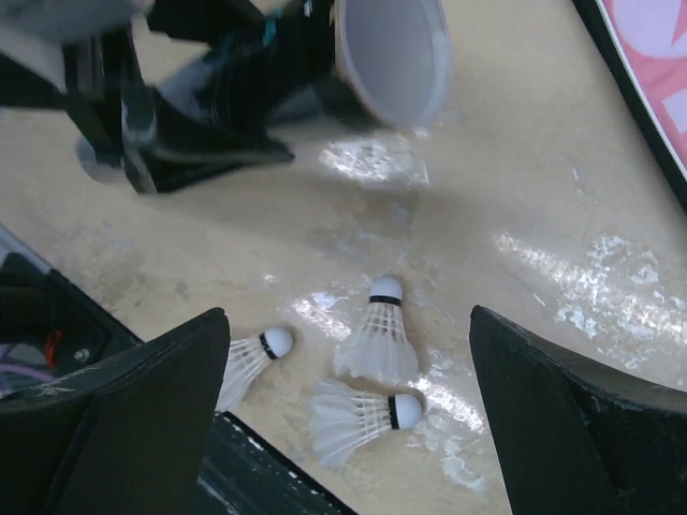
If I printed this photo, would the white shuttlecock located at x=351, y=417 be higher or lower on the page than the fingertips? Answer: lower
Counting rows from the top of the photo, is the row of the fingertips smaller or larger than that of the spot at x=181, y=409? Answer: smaller
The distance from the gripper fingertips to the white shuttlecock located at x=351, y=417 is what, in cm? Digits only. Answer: 19.1
